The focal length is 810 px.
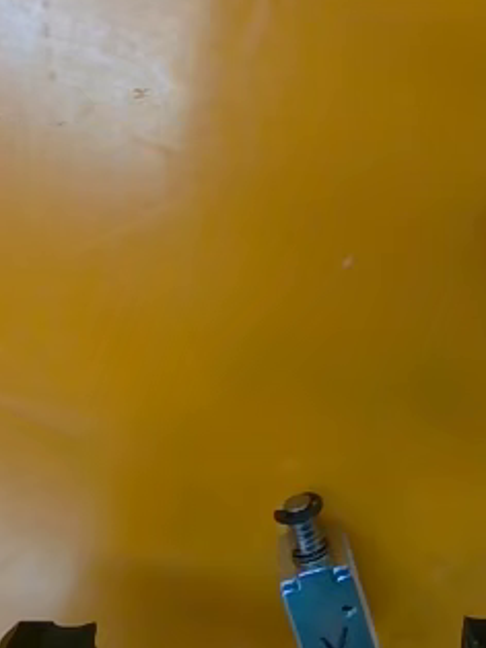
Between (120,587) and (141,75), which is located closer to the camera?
(141,75)

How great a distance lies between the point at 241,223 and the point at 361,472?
0.136ft

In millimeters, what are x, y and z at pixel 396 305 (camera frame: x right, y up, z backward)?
(22, 3, -115)

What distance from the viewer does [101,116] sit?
0.110 m

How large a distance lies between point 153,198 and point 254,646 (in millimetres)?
72

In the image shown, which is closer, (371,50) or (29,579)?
(371,50)

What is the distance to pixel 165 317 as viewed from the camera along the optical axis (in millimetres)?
117

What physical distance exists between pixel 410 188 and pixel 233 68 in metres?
0.029

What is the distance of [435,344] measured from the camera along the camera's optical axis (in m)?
0.116

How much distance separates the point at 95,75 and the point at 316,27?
3.0 cm

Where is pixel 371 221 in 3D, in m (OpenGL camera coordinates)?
(0.018, 0.014, -0.112)

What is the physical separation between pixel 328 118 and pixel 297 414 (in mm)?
43

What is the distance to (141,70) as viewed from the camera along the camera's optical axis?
10.8 centimetres

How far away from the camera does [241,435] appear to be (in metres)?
0.121

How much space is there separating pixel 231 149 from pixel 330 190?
0.015 m

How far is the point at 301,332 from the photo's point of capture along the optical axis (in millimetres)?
116

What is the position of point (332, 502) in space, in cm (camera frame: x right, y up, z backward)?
(1.4, -2.7, -12.3)

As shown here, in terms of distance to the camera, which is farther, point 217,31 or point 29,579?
point 29,579

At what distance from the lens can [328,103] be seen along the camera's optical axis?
0.108 meters

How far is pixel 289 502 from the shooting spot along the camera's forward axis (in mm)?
119

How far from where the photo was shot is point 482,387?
0.117 metres
